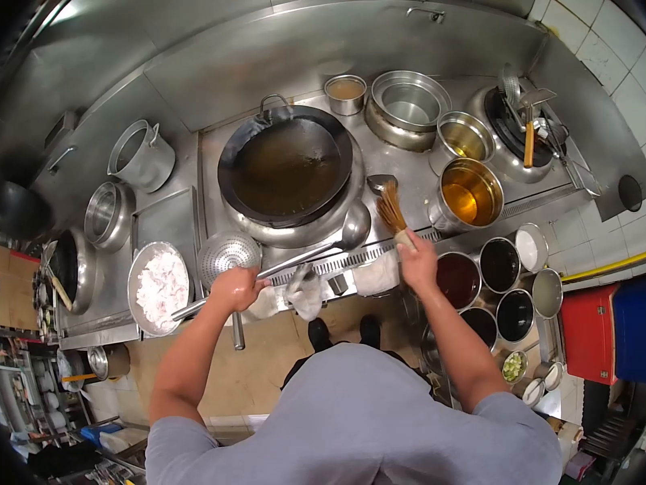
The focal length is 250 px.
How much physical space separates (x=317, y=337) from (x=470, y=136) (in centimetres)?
137.9

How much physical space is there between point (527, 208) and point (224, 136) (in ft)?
4.850

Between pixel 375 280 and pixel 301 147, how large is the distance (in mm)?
504

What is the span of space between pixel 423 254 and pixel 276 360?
1297mm

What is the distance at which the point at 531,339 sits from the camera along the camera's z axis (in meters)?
0.640

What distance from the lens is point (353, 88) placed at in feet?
3.052

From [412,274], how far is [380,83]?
0.812 meters

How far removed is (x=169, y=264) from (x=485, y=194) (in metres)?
1.118

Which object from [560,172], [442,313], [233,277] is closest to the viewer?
[442,313]

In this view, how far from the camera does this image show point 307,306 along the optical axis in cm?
69.0

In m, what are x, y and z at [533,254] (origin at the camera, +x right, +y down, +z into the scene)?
(0.772, 0.046, 0.668)

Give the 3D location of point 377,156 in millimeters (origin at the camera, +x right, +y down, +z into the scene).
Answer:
(218, -351, 954)

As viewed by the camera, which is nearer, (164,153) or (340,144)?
(340,144)

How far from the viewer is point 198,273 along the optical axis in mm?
801

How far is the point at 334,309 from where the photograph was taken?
1.495 metres

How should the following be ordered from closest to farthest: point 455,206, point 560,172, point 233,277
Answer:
1. point 233,277
2. point 455,206
3. point 560,172

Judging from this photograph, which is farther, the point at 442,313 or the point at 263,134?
the point at 263,134

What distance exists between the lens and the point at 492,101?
80.5cm

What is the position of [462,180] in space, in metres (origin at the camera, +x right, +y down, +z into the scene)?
(0.449, -0.199, 0.693)

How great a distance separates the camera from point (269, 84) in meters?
0.984

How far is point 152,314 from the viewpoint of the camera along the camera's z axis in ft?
2.351

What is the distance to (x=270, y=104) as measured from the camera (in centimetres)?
80.0
